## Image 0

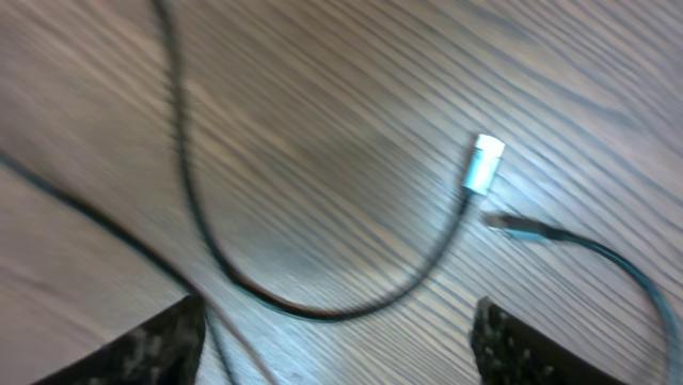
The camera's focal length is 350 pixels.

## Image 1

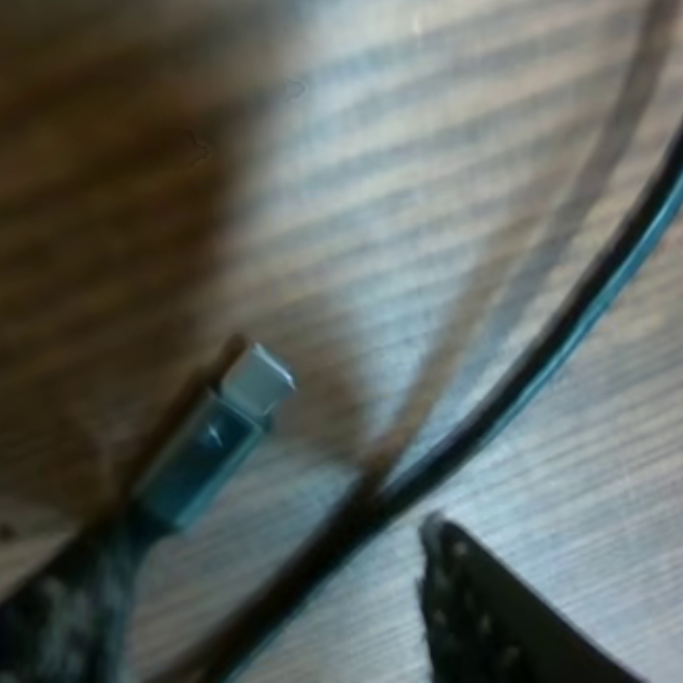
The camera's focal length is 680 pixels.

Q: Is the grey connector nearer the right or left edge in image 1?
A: left
